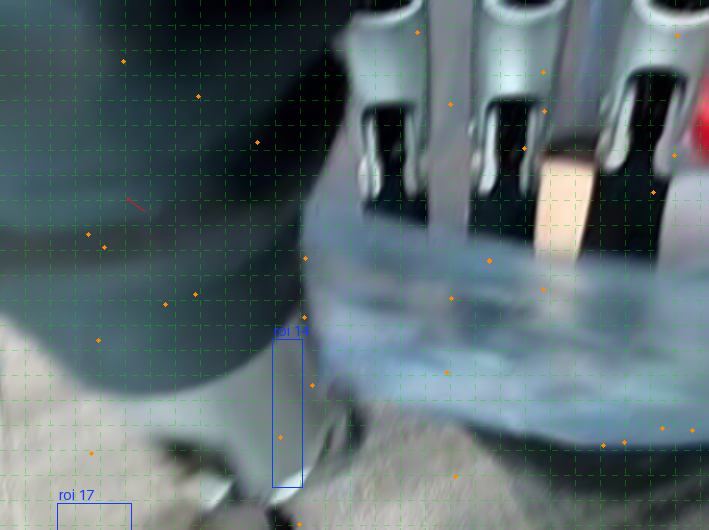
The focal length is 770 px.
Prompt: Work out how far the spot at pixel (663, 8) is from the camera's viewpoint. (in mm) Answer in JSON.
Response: {"answer_mm": 104}

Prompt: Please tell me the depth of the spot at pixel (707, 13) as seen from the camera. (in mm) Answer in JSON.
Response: {"answer_mm": 114}

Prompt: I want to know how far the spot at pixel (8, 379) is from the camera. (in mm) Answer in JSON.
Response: {"answer_mm": 675}

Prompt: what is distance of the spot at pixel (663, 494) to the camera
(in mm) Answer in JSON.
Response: {"answer_mm": 493}

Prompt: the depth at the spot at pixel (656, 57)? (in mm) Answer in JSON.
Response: {"answer_mm": 118}

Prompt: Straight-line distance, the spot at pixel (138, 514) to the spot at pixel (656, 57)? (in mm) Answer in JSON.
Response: {"answer_mm": 560}

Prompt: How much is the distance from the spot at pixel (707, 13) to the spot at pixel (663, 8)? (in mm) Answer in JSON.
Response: {"answer_mm": 15}

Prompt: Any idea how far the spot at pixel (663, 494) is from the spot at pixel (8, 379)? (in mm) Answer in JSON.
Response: {"answer_mm": 536}

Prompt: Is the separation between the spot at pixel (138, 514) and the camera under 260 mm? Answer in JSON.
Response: {"answer": false}

